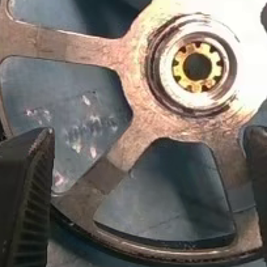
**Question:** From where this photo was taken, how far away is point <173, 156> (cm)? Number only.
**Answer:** 13.1

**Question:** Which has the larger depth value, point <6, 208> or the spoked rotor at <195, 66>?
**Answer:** spoked rotor at <195, 66>

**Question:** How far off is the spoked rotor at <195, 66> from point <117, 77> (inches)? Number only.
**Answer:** 1.2

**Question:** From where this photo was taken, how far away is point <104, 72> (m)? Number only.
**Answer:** 0.134

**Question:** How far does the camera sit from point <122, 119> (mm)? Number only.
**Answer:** 131

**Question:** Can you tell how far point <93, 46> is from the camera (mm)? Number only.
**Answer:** 108

